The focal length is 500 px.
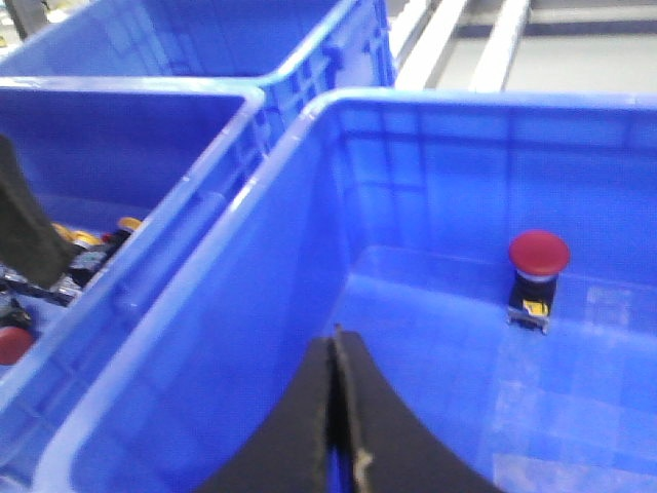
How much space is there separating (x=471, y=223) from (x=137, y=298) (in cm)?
25.3

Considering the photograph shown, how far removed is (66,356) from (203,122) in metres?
0.242

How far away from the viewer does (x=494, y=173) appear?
360 mm

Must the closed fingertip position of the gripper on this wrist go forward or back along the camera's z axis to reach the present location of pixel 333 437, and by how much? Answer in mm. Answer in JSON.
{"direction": "back", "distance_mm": 24}

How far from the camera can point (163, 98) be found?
1.442 ft

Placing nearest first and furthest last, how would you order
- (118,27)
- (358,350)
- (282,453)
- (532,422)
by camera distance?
(282,453)
(358,350)
(532,422)
(118,27)

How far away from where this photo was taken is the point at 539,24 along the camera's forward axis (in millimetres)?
823

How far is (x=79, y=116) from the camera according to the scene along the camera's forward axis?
1.668 ft

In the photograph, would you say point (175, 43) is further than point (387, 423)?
Yes

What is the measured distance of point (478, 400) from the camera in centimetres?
34.1

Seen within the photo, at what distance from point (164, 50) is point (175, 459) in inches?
27.76

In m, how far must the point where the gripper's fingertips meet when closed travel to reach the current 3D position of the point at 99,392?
0.151

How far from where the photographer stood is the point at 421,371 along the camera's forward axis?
0.364m

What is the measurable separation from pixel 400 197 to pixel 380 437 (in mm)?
347

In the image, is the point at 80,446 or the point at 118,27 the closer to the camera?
the point at 80,446

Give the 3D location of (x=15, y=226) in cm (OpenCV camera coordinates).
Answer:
(-14.7, -0.4, 23.5)

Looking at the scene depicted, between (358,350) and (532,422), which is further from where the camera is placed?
(532,422)

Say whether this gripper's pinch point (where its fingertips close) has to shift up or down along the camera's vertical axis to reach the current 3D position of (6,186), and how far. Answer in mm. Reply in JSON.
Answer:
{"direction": "up", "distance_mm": 55}

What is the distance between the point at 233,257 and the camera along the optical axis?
0.290 metres

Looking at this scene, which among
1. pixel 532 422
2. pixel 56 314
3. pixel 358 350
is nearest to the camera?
pixel 358 350

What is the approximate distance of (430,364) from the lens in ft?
1.207

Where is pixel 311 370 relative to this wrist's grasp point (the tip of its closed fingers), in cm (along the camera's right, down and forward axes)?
(-0.5, -0.6, -2.2)

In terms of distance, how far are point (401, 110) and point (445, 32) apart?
45.8 centimetres

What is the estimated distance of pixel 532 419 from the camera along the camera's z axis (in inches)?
12.84

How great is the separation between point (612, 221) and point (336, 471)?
1.048 feet

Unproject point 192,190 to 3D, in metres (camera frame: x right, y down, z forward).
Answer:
(-0.092, -0.030, 0.330)

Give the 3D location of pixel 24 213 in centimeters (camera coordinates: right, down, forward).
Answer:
(-14.1, -1.0, 23.2)
